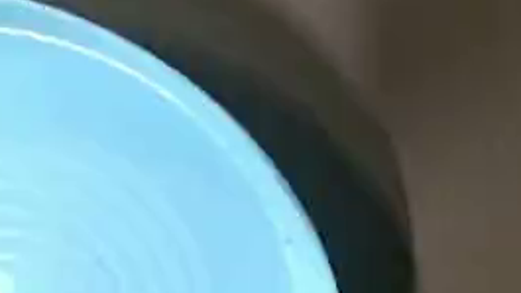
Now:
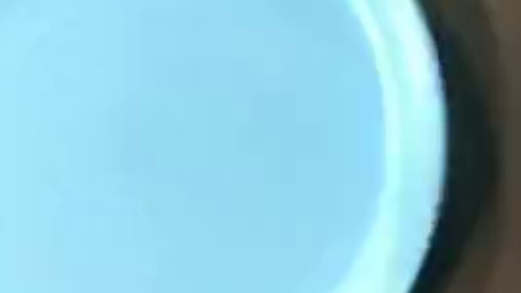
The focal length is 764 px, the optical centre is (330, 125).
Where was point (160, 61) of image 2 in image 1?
out of view
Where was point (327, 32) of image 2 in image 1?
out of view
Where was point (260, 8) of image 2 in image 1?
out of view
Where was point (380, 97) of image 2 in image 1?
out of view
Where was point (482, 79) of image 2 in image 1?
out of view
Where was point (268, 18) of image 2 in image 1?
out of view
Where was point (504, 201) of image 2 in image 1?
out of view
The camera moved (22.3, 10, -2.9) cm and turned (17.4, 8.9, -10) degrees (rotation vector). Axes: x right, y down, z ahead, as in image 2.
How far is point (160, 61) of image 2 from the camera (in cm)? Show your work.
Match in image 1: out of view, so can't triangulate
Depth by eye ≈ 21.9 cm
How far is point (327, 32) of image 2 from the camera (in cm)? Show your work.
Match in image 1: out of view, so can't triangulate
Depth by eye ≈ 22.0 cm
